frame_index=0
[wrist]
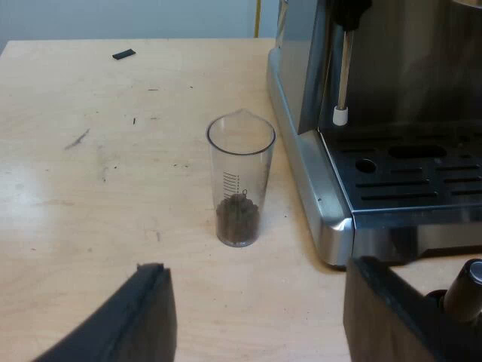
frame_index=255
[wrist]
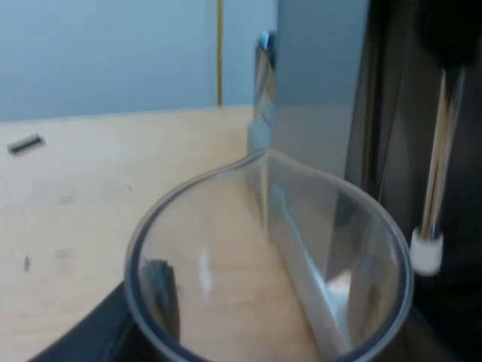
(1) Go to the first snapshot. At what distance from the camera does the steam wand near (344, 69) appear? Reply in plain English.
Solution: The steam wand near (344, 69) is at a depth of 14.9 inches.
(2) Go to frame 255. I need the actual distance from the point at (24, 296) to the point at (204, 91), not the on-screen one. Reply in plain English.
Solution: The distance from the point at (24, 296) to the point at (204, 91) is 27.3 inches.
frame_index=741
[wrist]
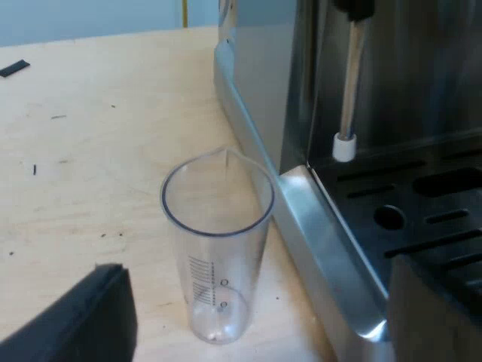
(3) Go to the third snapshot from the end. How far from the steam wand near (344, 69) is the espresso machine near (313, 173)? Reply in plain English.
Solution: distance from the espresso machine near (313, 173) to the steam wand near (344, 69) is roughly 3.7 inches
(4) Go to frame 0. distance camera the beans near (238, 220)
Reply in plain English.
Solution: The beans near (238, 220) have a depth from the camera of 15.1 inches.
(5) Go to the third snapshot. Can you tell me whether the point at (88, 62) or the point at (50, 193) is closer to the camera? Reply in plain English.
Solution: Looking at the point at (88, 62) and the point at (50, 193), the camera sits closer to the point at (50, 193).
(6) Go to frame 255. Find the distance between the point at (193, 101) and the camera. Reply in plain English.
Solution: The image puts the point at (193, 101) at a depth of 36.6 inches.
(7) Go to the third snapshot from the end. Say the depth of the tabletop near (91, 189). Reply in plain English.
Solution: Measured from the camera, the tabletop near (91, 189) is 17.9 inches away.
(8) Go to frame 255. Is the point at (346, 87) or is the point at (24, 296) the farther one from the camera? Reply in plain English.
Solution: Between the point at (346, 87) and the point at (24, 296), the object deeper in the scene is the point at (24, 296).
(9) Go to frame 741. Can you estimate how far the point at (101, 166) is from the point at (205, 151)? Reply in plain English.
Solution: From the point at (205, 151) to the point at (101, 166) it is 3.4 inches.
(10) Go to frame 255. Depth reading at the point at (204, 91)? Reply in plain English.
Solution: Along the camera's viewing axis, the point at (204, 91) is 36.3 inches out.
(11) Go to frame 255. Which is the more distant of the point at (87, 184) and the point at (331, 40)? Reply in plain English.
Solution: Comparing how far the point at (87, 184) and the point at (331, 40) are from the camera, the farther is the point at (87, 184).
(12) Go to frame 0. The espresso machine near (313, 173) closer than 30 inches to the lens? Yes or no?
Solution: yes
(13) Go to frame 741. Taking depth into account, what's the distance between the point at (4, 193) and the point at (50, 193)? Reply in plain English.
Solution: The real-world distance between the point at (4, 193) and the point at (50, 193) is approximately 1.4 inches.
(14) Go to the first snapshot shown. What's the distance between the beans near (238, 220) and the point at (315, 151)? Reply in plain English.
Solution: The estimated distance from the point at (315, 151) to the beans near (238, 220) is 4.1 inches.
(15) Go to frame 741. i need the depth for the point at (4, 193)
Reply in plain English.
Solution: The point at (4, 193) appears at a camera distance of 14.0 inches.
